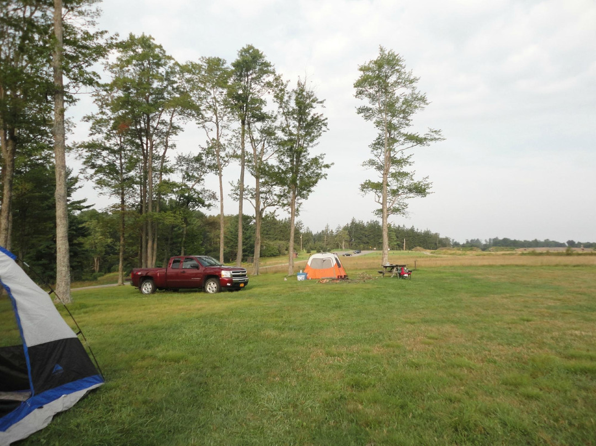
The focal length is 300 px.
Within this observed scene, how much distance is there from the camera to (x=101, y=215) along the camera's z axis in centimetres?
2358

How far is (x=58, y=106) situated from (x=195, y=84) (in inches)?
525

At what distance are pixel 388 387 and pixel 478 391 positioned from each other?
1.01 m

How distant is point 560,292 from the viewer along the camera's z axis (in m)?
11.3

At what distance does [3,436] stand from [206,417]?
5.63ft

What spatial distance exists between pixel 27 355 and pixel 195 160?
84.9ft

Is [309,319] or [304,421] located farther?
[309,319]

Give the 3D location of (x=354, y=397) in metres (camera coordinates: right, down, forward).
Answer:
(0.64, 1.99, 3.47)

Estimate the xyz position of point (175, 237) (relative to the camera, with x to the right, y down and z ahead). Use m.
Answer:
(-13.50, 1.55, 33.56)

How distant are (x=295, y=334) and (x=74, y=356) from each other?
3.65 meters

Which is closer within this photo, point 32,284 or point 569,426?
point 569,426

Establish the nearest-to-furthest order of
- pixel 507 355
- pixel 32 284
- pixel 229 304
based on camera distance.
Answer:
pixel 32 284 → pixel 507 355 → pixel 229 304

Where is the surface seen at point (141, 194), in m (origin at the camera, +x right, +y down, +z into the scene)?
(-12.93, -2.39, 25.11)

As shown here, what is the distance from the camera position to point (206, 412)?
322 centimetres

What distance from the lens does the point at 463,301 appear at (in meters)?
9.78

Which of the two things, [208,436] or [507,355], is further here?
[507,355]

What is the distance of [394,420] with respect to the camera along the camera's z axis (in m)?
2.96

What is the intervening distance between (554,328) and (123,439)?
7709 mm

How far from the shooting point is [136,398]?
3510 millimetres

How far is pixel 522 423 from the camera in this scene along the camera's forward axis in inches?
110

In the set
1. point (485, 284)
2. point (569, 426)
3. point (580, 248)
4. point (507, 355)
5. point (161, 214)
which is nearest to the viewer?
point (569, 426)

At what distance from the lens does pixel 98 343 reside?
5.77 m

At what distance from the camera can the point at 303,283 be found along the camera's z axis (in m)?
15.8
